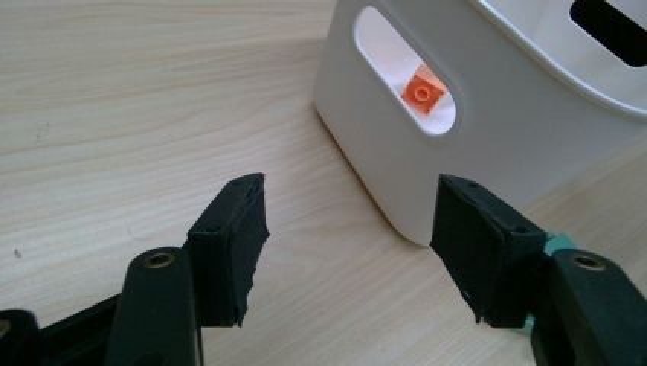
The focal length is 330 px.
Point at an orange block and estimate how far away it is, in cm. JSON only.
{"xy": [424, 90], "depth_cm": 30.0}
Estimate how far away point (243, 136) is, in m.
0.246
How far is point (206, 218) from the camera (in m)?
0.075
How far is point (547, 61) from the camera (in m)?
0.112
